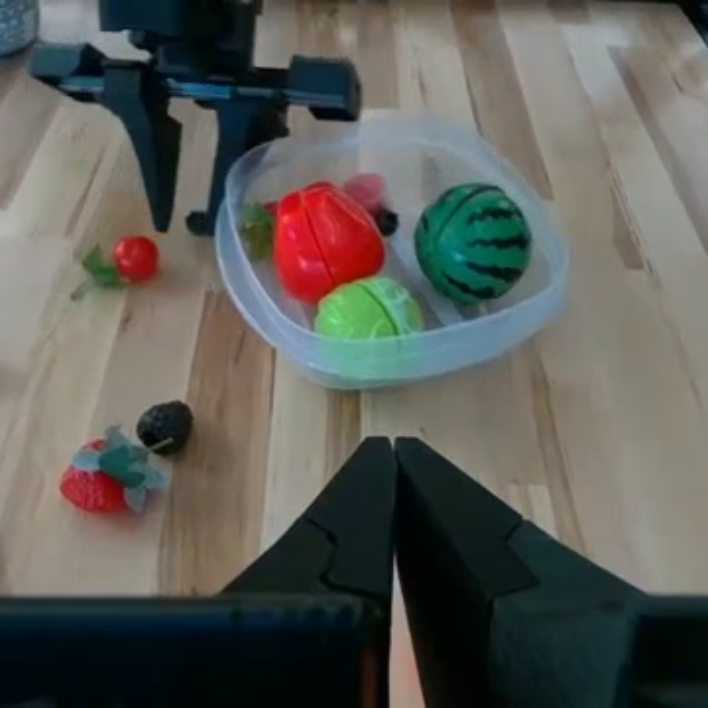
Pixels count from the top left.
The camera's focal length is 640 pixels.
1. With image rows numbered from the top starting at zero, is the row number of the blackberry near (164, 429) smaller than that of the striped melon near (472, 236)?
no
2. Reading the picture like a line of English text, which of the blackberry near (164, 429) or the striped melon near (472, 236) would you reach first?
the blackberry
3. With the camera turned upside down around its lens axis, which side of the blackberry near (164, 429) would the striped melon near (472, 236) be on, right or left?
left
4. Would it be wrong to call the blackberry near (164, 429) the smaller one compared with the striped melon near (472, 236)?
no
5. Could a hand that only just wraps around the striped melon near (472, 236) manage to wrap around the blackberry near (164, 429)?
yes
